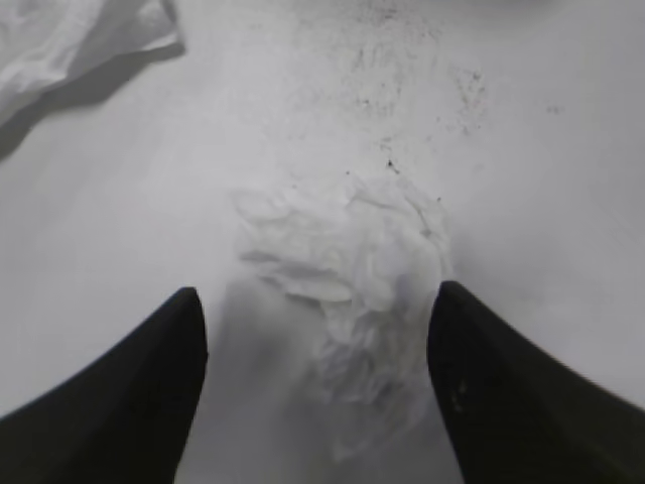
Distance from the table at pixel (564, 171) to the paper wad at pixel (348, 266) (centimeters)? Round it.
7 cm
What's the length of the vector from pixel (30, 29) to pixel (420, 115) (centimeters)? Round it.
10 cm
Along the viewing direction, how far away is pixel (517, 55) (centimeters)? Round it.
15 cm
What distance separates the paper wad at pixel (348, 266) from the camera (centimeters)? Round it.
14 cm
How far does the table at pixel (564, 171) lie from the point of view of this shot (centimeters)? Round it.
15 cm
